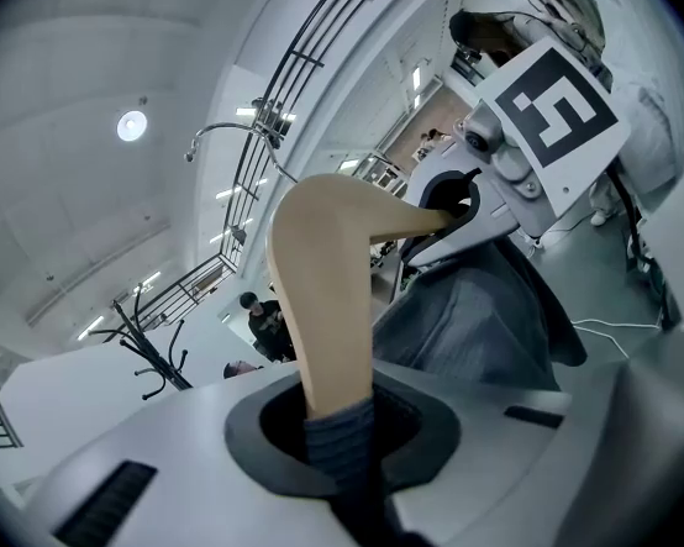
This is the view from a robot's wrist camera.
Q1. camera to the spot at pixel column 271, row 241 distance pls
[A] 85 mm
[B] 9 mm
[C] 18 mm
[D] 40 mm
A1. A

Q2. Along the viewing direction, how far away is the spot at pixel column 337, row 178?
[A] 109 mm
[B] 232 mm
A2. A

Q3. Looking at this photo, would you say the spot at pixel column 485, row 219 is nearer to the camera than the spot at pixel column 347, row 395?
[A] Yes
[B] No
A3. B

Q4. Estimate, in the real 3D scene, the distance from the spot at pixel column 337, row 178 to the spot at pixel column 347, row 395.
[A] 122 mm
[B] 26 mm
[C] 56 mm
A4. A

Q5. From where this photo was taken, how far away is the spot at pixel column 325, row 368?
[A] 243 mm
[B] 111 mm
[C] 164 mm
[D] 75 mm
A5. D

